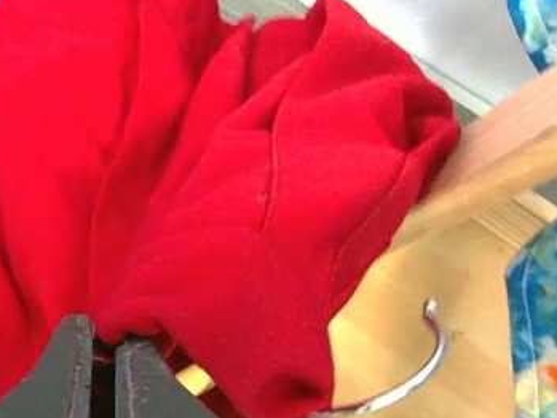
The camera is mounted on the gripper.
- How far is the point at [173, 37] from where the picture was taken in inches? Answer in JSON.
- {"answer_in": 14.4}
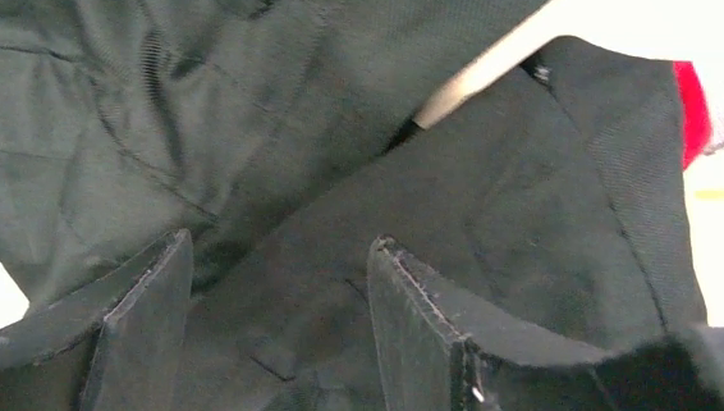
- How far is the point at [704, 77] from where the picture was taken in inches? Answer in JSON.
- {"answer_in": 17.6}
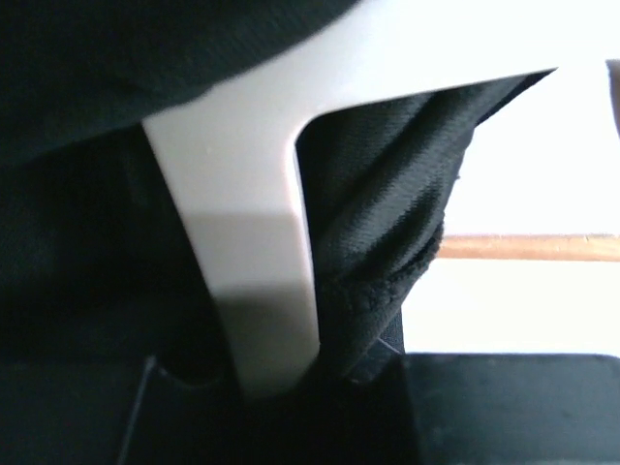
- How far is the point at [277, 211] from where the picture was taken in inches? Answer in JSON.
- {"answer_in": 2.5}
